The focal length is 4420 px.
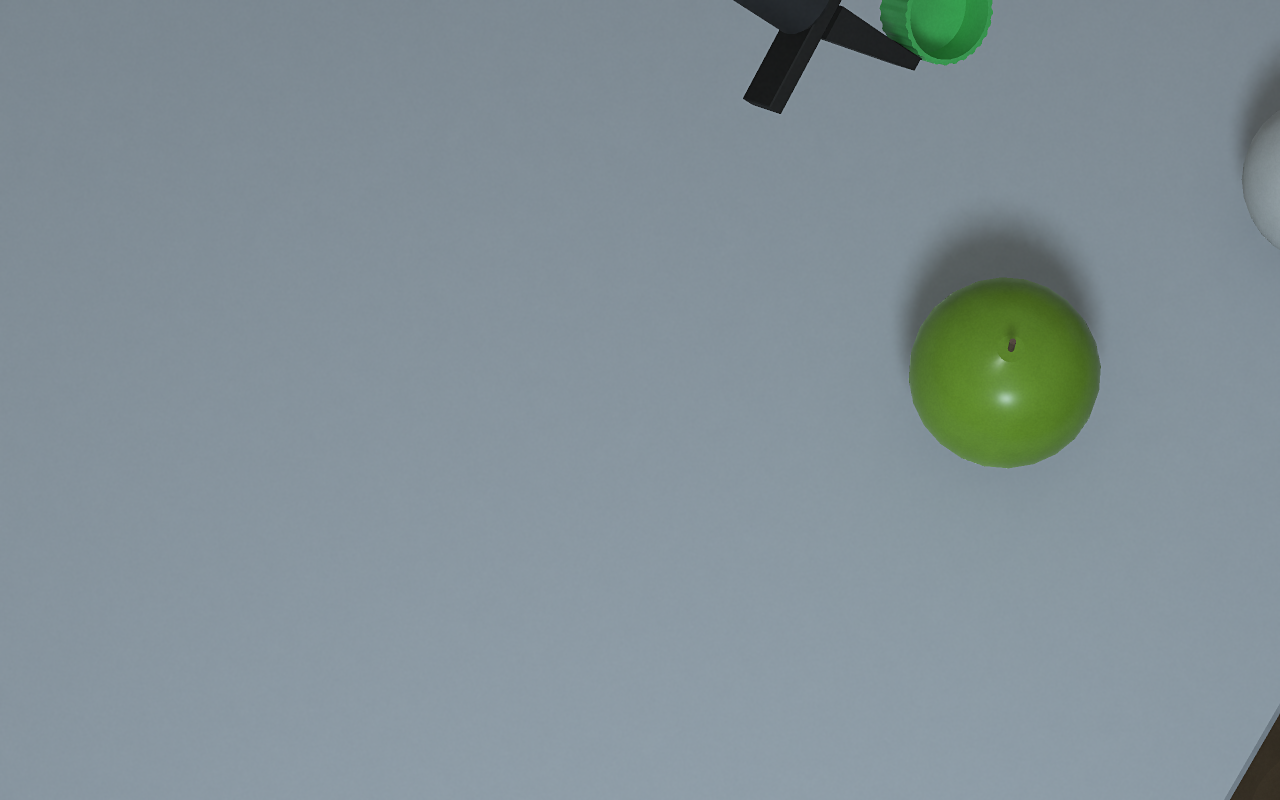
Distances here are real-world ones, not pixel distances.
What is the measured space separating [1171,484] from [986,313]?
11.3 cm

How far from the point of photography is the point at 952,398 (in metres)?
1.692

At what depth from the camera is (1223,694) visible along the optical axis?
1720mm

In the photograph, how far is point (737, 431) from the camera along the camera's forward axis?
175.0 cm

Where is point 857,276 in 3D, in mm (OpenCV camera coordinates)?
(87, -49, 1766)

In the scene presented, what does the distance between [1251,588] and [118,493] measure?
1.468ft

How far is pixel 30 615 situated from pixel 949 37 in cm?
42.4

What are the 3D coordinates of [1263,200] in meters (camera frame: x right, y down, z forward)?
(0.243, -0.078, 1.724)

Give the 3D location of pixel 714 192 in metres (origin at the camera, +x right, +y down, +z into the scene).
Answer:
(0.030, -0.083, 1.776)

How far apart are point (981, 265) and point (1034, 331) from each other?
8.3cm

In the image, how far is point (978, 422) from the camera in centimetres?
169.1

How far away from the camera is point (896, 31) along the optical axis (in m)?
1.642

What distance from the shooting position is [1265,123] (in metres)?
1.738

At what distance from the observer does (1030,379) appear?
1685 mm

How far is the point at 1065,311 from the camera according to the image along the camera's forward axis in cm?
170.2

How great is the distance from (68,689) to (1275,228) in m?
0.505

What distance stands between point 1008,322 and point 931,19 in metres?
0.122

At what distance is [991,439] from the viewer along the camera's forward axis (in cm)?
169.4
